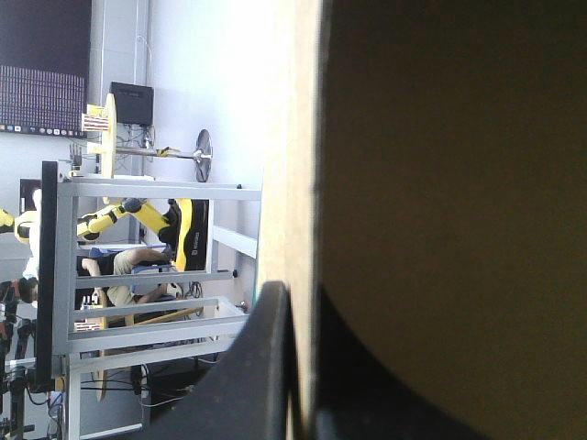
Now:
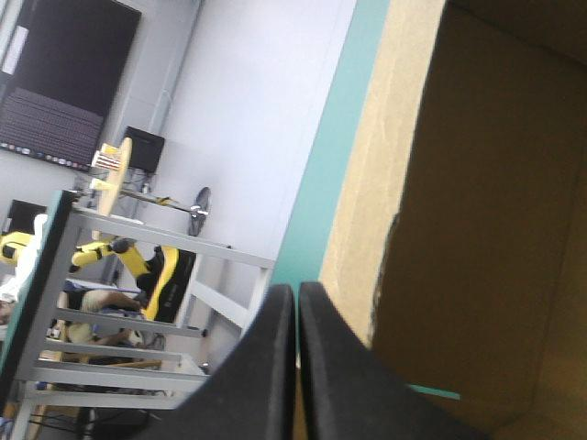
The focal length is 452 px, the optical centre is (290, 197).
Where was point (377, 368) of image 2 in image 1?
on the gripper
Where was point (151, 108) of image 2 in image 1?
[131, 58]
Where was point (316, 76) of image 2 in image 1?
out of view
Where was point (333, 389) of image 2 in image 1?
on the gripper
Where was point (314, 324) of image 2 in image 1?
on the gripper
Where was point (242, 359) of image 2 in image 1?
on the gripper
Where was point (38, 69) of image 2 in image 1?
[4, 40]
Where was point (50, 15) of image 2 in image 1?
out of view
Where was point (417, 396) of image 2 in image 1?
on the gripper
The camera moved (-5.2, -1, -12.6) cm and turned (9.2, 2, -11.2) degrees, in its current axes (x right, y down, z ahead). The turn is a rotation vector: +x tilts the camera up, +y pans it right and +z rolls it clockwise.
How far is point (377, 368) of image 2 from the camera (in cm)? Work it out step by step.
Match in image 1: it moves with the camera, so can't triangulate
Depth by eye ~ 7.7 cm
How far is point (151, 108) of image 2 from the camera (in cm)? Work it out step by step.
Match in image 1: (131, 58)
Lens distortion: small
Corrected for the turn = (131, 58) rotated by (-9.2, -2, 11.2) degrees = (142, 104)
Shift in x = 142 - 151 = -9 px, too small to triangulate
Depth by eye ~ 484.0 cm
